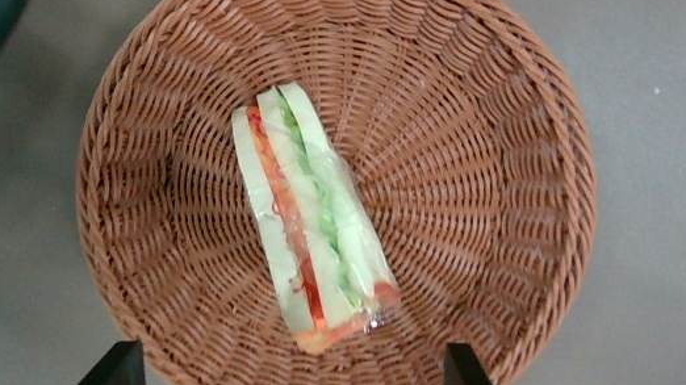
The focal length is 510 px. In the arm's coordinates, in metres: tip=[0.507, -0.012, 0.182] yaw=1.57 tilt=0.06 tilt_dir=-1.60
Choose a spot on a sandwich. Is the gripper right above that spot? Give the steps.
Sandwich: pixel (308, 220)
Spot straight below the gripper: (315, 283)
Gap right in the image ≈ -0.006 m
Gap up in the image ≈ 0.023 m
Image right, in the arm's axes = (cos(yaw), sin(yaw)) = (cos(1.57), sin(1.57)) = (0.001, 1.000)
Image up, in the arm's axes = (-sin(yaw), cos(yaw)) = (-1.000, 0.001)
Move = gap right * image right + gap up * image up = -0.006 * (0.001, 1.000) + 0.023 * (-1.000, 0.001) = (-0.023, -0.006) m
New position = tip + move = (0.507, -0.012) + (-0.023, -0.006) = (0.484, -0.018) m
Length of the move = sqrt((-0.023)^2 + (-0.006)^2) = 0.024 m
Lined up (within 0.02 m)? 0.024 >= 0.02, so no
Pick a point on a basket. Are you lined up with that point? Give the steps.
Basket: pixel (492, 128)
Spot straight below the gripper: (315, 283)
Gap right in the image ≈ 0.100 m
Gap up in the image ≈ 0.062 m
Image right, in the arm's axes = (cos(yaw), sin(yaw)) = (cos(1.57), sin(1.57)) = (0.001, 1.000)
Image up, in the arm's axes = (-sin(yaw), cos(yaw)) = (-1.000, 0.001)
Move = gap right * image right + gap up * image up = 0.100 * (0.001, 1.000) + 0.062 * (-1.000, 0.001) = (-0.062, 0.100) m
New position = tip + move = (0.507, -0.012) + (-0.062, 0.100) = (0.445, 0.088) m
Length of the move = sqrt((-0.062)^2 + 0.100^2) = 0.118 m
Lined up (within 0.02 m)? 0.118 >= 0.02, so no
